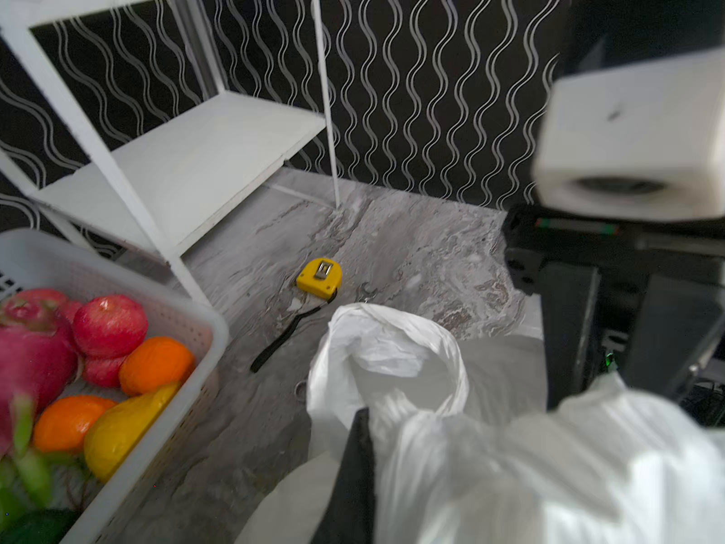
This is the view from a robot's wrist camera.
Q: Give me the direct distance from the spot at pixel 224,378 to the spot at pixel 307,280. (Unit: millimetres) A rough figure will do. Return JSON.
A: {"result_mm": 151}
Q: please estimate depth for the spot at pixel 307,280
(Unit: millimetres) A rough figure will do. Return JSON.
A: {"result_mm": 442}
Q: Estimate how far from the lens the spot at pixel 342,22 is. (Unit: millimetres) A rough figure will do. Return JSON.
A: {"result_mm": 468}
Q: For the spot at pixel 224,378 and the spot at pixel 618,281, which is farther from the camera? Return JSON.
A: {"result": "spot at pixel 224,378"}
